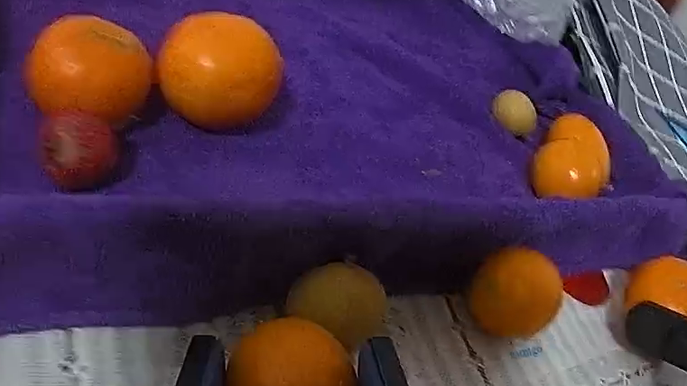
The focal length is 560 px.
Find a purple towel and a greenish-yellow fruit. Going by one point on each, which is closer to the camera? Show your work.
Purple towel: at (300, 56), depth ≈ 25.3 cm
Greenish-yellow fruit: at (338, 299), depth ≈ 14.1 cm
Comparison: 14.1 < 25.3
Closer: greenish-yellow fruit
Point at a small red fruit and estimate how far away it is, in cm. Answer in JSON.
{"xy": [78, 151], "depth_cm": 14.8}
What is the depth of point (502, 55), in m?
0.32
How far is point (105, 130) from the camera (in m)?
0.15
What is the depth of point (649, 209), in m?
0.21
